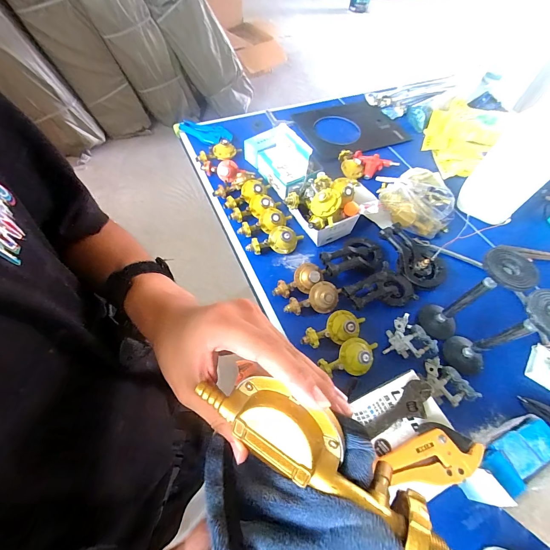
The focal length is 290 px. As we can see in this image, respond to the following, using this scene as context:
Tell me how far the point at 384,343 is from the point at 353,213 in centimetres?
38.0

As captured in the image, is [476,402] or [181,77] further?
[181,77]

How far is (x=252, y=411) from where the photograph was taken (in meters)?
0.183

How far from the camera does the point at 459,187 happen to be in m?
1.131

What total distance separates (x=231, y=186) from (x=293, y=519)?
0.912 metres

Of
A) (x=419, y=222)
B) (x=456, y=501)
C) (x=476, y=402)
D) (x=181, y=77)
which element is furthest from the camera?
(x=181, y=77)

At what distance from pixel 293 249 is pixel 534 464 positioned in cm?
68.0

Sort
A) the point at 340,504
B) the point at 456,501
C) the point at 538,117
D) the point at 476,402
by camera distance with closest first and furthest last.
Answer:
the point at 340,504, the point at 456,501, the point at 476,402, the point at 538,117

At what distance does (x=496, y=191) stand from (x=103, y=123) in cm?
271.2

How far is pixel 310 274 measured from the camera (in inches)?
29.56

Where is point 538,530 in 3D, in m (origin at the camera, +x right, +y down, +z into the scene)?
(0.427, 0.413, 0.462)

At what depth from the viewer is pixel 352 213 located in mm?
850

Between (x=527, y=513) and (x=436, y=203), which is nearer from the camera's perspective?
(x=527, y=513)

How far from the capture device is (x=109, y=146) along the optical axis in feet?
7.590

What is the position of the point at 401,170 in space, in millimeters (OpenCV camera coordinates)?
(469, -390, 1060)

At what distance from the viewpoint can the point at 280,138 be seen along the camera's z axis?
974 mm

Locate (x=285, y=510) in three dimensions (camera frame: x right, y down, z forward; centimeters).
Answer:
(0.7, 14.2, 17.2)

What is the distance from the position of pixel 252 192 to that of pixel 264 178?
0.128m

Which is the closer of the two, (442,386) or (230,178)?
(442,386)

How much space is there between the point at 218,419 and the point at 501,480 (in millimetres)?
596

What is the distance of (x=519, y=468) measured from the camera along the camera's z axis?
523 mm

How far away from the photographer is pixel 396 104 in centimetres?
139.1

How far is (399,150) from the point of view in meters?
1.224
